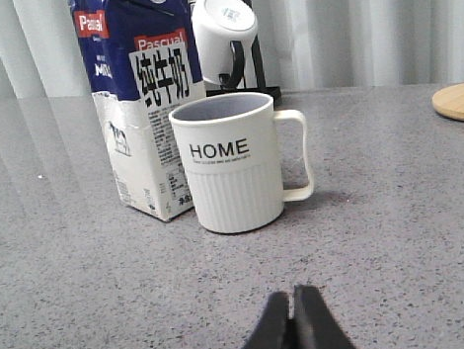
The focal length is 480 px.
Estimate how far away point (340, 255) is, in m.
0.34
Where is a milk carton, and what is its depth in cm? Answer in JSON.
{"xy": [130, 13], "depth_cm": 36.0}
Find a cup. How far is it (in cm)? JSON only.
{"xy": [225, 133], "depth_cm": 34.9}
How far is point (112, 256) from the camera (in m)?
0.39
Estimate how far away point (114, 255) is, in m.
0.39
